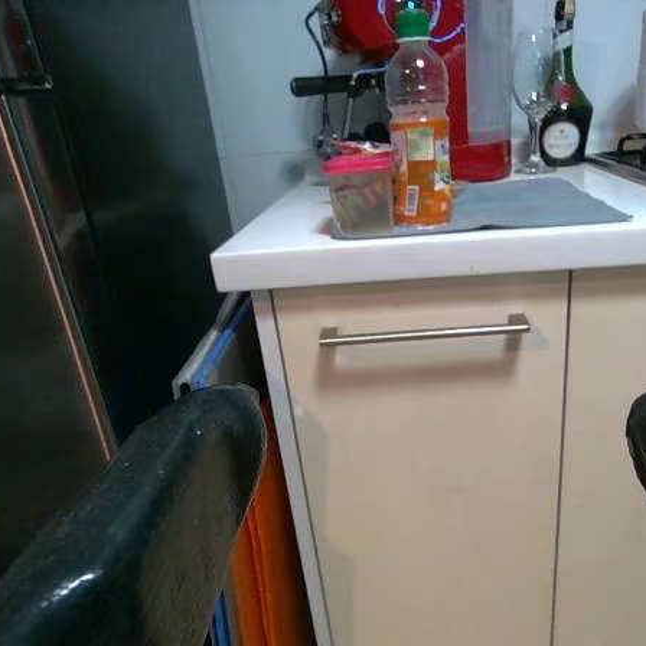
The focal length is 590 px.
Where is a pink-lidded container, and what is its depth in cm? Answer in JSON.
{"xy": [359, 176], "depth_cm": 53.5}
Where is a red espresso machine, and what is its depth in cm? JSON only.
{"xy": [472, 29], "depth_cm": 78.4}
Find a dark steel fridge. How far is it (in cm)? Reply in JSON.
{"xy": [84, 217], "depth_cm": 55.9}
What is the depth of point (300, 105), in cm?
101.8
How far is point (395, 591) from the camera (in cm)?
73.3
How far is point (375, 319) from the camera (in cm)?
57.6
